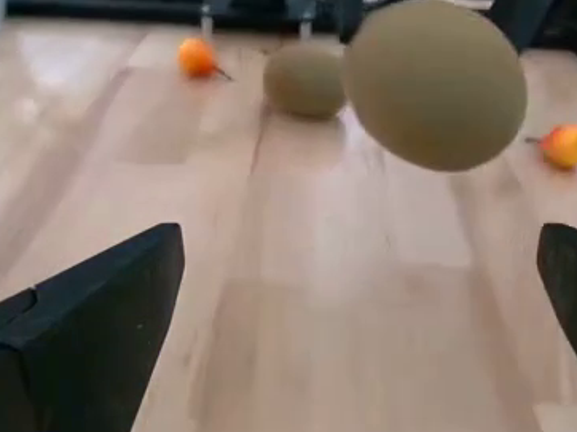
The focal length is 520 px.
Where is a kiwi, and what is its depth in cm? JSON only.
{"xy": [432, 69], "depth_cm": 15.1}
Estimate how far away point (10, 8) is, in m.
0.573
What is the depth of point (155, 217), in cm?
30.7
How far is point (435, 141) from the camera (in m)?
0.155
